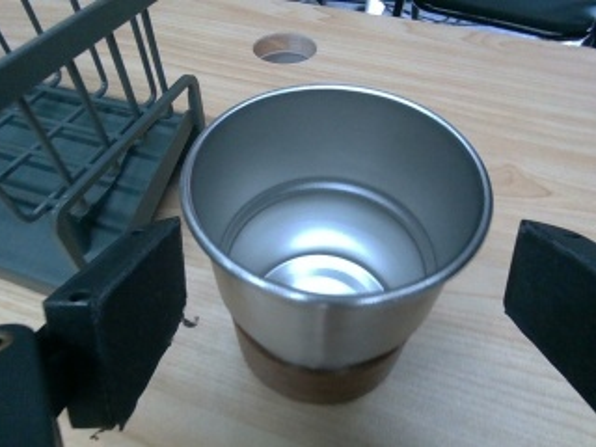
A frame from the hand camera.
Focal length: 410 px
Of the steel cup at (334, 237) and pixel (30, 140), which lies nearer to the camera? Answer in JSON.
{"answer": "steel cup at (334, 237)"}

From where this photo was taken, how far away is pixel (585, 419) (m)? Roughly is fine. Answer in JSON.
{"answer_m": 0.14}

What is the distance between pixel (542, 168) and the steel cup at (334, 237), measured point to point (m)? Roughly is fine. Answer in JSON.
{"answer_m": 0.15}

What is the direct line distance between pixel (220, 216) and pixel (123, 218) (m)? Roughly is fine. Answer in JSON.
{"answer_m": 0.06}

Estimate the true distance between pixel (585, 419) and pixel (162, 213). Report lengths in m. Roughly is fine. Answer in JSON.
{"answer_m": 0.20}

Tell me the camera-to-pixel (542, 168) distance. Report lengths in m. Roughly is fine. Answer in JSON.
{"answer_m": 0.23}

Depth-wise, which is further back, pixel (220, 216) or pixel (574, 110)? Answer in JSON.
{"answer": "pixel (574, 110)"}

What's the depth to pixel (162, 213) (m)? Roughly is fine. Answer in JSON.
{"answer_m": 0.20}

